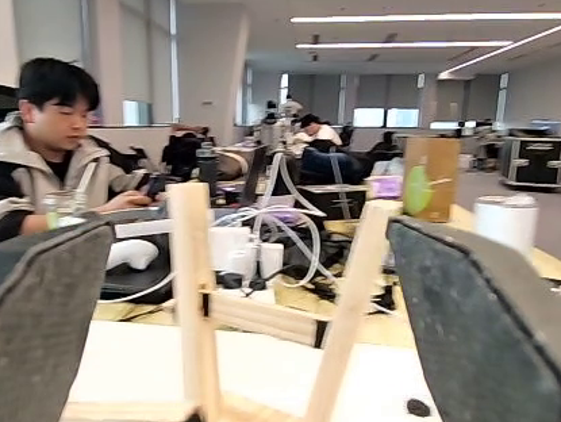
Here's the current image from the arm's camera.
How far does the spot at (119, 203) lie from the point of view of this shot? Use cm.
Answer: 106.7
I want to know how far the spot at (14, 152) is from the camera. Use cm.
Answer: 104.7
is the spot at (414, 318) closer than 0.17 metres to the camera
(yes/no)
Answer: Yes.
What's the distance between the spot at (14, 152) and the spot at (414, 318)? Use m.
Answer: 1.224
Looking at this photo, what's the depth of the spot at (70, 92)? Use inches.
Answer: 42.4
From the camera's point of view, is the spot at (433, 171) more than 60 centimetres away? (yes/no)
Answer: Yes.
